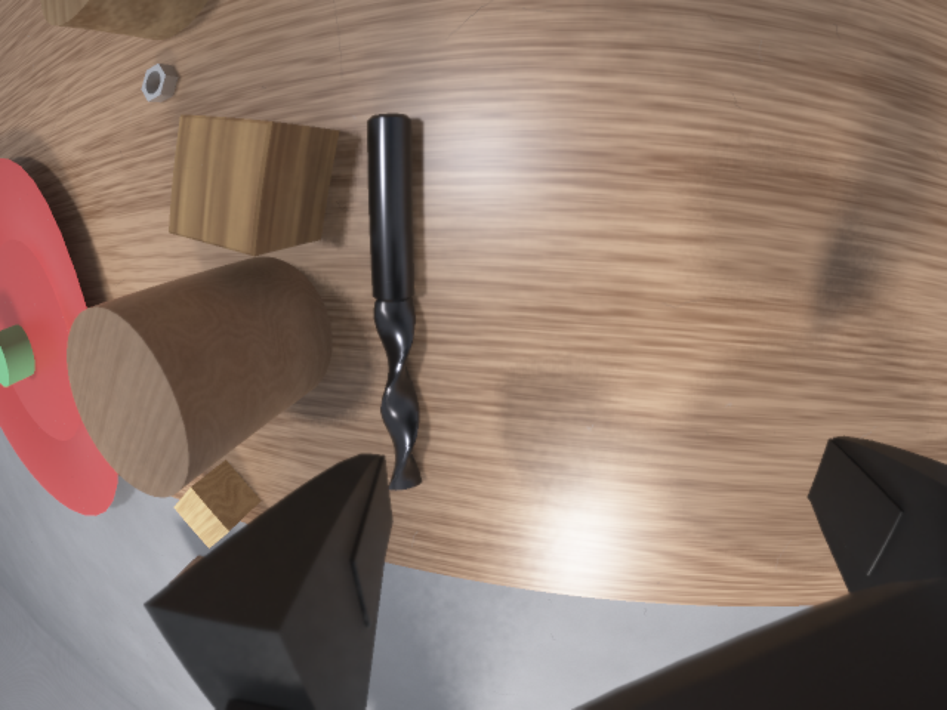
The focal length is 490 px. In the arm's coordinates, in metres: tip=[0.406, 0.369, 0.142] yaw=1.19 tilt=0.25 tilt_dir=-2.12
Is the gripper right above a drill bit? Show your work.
Drill bit: pixel (394, 281)
Where the gripper would land: (626, 398)
Offset right in the picture ≈ -0.063 m
Offset up in the picture ≈ 0.032 m
Picture right, in the arm's axes = (cos(yaw), sin(yaw)) = (cos(1.19), sin(1.19)) = (0.372, 0.928)
Picture up, in the arm's axes = (-sin(yaw), cos(yaw)) = (-0.928, 0.372)
Move = offset right · picture right + offset up · picture up = -0.063 · (0.372, 0.928) + 0.032 · (-0.928, 0.372) = (-0.053, -0.047) m
Goal = tip + move = (0.406, 0.369) + (-0.053, -0.047) = (0.353, 0.322) m
Distance to move = √((-0.053)² + (-0.047)²) = 0.071 m
Lined up (within 0.02 m)? 0.071 ≥ 0.02, so no
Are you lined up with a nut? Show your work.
Nut: pixel (153, 82)
Where the gripper would land: (626, 398)
Offset right in the picture ≈ -0.166 m
Offset up in the picture ≈ 0.108 m
Picture right, in the arm's axes = (cos(yaw), sin(yaw)) = (cos(1.19), sin(1.19)) = (0.372, 0.928)
Picture up, in the arm's axes = (-sin(yaw), cos(yaw)) = (-0.928, 0.372)
Move = offset right · picture right + offset up · picture up = -0.166 · (0.372, 0.928) + 0.108 · (-0.928, 0.372) = (-0.162, -0.114) m
Goal = tip + move = (0.406, 0.369) + (-0.162, -0.114) = (0.244, 0.255) m
Distance to move = √((-0.162)² + (-0.114)²) = 0.198 m
Lined up (within 0.02 m)? 0.198 ≥ 0.02, so no
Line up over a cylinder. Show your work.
Cylinder: pixel (196, 367)
Where the gripper would land: (626, 398)
Offset right in the picture ≈ -0.093 m
Offset up in the picture ≈ 0.022 m
Picture right, in the arm's axes = (cos(yaw), sin(yaw)) = (cos(1.19), sin(1.19)) = (0.372, 0.928)
Picture up, in the arm's axes = (-sin(yaw), cos(yaw)) = (-0.928, 0.372)
Move = offset right · picture right + offset up · picture up = -0.093 · (0.372, 0.928) + 0.022 · (-0.928, 0.372) = (-0.055, -0.078) m
Goal = tip + move = (0.406, 0.369) + (-0.055, -0.078) = (0.351, 0.291) m
Distance to move = √((-0.055)² + (-0.078)²) = 0.095 m
Lined up to begin with (within 0.02 m)? 0.095 ≥ 0.02, so no
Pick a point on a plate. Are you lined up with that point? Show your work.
Plate: pixel (40, 314)
Where the gripper would land: (626, 398)
Offset right in the picture ≈ -0.291 m
Offset up in the picture ≈ 0.013 m
Picture right, in the arm's axes = (cos(yaw), sin(yaw)) = (cos(1.19), sin(1.19)) = (0.372, 0.928)
Picture up, in the arm's axes = (-sin(yaw), cos(yaw)) = (-0.928, 0.372)
Move = offset right · picture right + offset up · picture up = -0.291 · (0.372, 0.928) + 0.013 · (-0.928, 0.372) = (-0.120, -0.265) m
Goal = tip + move = (0.406, 0.369) + (-0.120, -0.265) = (0.286, 0.104) m
Distance to move = √((-0.120)² + (-0.265)²) = 0.291 m
Lined up (within 0.02 m)? 0.291 ≥ 0.02, so no
